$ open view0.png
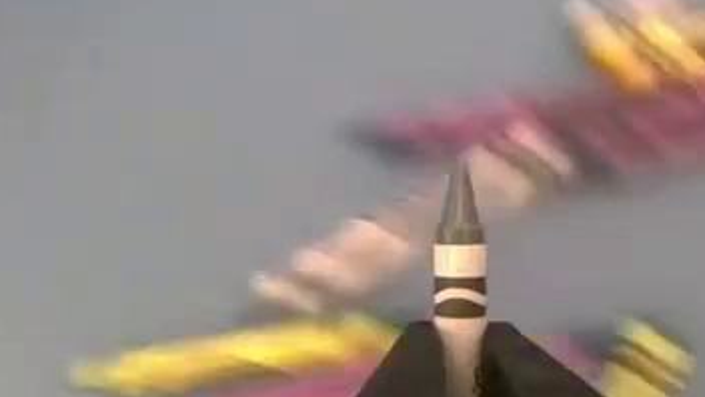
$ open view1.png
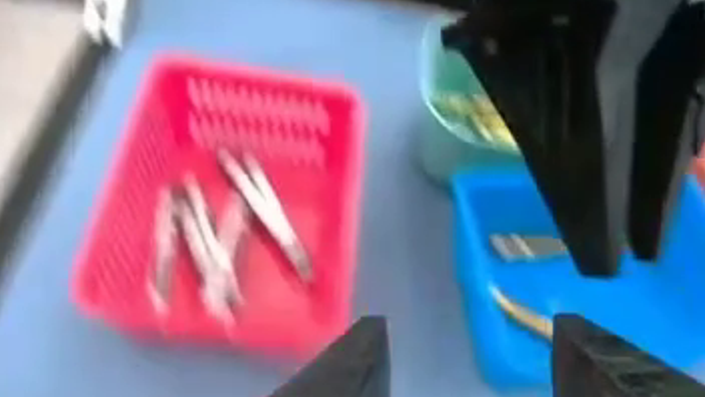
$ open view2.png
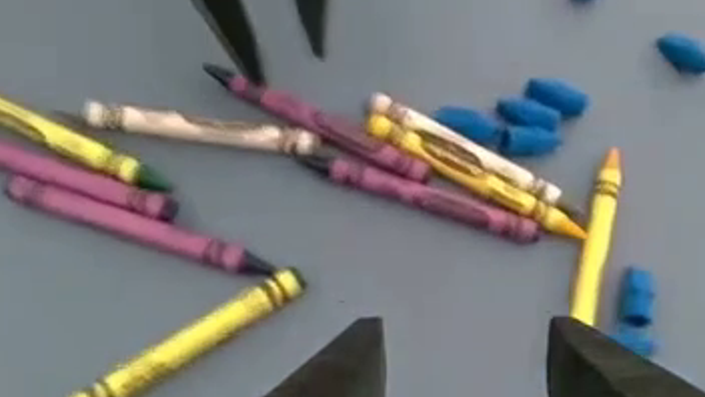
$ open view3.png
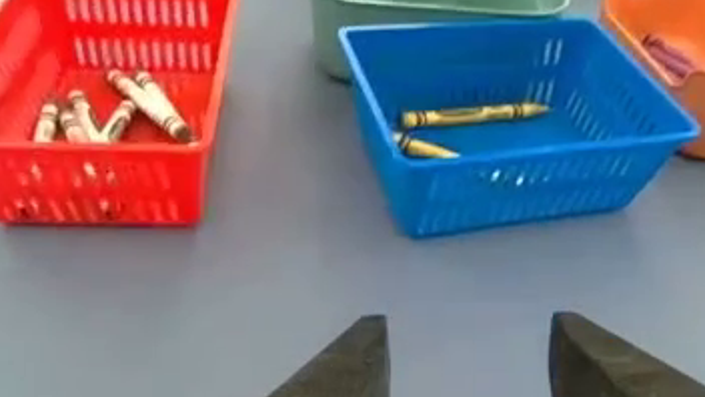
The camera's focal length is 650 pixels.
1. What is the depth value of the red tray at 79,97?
14.3 inches.
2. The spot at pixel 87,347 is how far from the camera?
10.2 inches.
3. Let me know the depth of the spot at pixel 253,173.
13.4 inches.
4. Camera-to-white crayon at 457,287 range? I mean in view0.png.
4.0 inches.
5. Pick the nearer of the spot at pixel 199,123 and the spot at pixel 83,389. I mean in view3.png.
The spot at pixel 83,389.
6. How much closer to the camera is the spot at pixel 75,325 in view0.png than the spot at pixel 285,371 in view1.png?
5.5 inches.
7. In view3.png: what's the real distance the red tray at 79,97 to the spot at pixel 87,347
6.2 inches.
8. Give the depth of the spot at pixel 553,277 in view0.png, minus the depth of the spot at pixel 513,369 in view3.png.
-4.2 inches.
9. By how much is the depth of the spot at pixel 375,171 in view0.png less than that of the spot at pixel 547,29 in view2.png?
4.3 inches.
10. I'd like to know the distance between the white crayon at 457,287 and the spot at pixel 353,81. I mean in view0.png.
3.4 inches.
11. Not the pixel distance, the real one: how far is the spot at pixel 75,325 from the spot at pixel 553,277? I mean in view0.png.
5.1 inches.
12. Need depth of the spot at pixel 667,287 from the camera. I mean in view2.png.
9.2 inches.
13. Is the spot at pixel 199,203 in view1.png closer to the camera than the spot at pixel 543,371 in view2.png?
No.
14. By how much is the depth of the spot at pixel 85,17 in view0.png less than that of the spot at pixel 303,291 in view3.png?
3.5 inches.
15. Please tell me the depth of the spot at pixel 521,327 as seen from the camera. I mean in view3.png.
10.8 inches.
